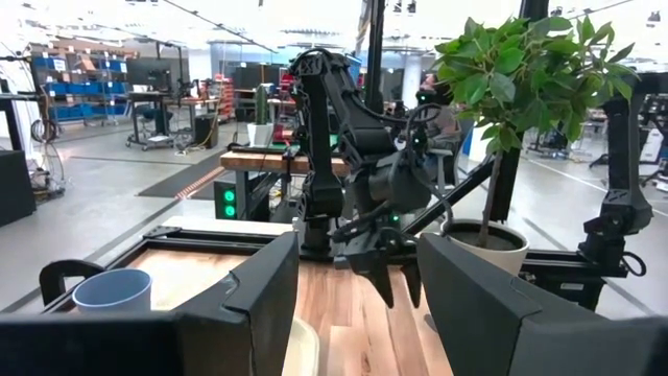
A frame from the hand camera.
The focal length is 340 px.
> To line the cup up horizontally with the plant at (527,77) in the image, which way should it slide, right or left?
right
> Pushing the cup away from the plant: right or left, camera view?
left
